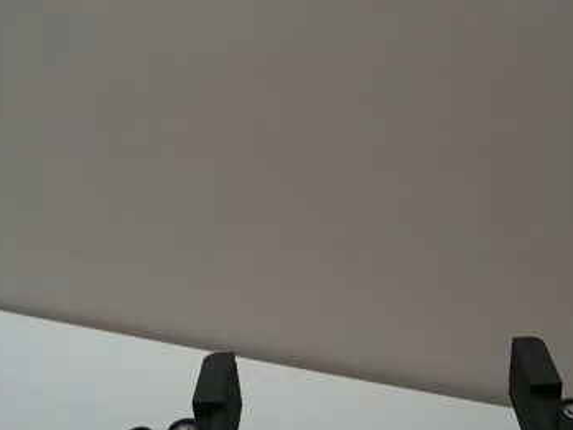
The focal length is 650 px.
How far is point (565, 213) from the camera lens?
356mm

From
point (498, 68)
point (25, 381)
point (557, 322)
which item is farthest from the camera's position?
point (25, 381)

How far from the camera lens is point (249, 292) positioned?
1.534ft

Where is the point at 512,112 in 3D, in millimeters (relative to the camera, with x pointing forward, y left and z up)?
(342, -124, 56)

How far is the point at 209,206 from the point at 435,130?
16.5cm

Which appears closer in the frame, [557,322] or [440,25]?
[440,25]

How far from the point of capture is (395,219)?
15.73 inches

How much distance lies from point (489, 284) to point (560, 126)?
4.37 inches

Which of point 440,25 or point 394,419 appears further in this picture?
point 394,419

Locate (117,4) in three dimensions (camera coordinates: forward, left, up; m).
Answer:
(0.400, 0.101, 0.128)

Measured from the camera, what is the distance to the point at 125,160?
45.4 cm

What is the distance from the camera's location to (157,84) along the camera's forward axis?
0.417 m

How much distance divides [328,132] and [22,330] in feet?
0.989

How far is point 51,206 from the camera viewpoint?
0.499 m

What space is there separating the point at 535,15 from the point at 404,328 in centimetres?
21.9

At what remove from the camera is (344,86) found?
37.1cm

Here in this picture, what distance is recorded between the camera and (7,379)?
1.557ft

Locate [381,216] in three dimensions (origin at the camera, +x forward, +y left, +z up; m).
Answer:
(0.402, -0.060, -0.001)

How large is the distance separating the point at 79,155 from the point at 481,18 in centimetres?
28.8

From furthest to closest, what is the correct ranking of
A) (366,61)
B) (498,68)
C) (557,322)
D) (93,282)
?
(93,282), (557,322), (366,61), (498,68)

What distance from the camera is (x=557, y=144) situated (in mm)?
341

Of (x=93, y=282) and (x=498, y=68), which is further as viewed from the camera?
(x=93, y=282)

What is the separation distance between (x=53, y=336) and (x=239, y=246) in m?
0.173
